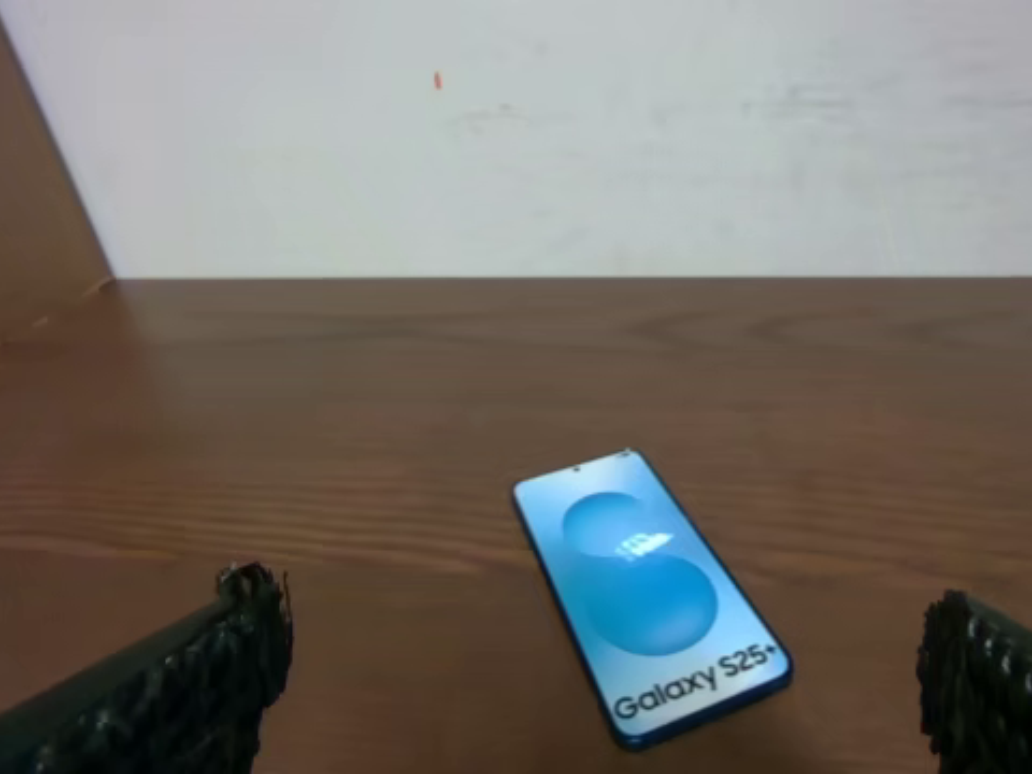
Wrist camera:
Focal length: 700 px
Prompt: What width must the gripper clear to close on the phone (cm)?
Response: roughly 7 cm

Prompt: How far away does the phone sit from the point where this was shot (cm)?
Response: roughly 28 cm

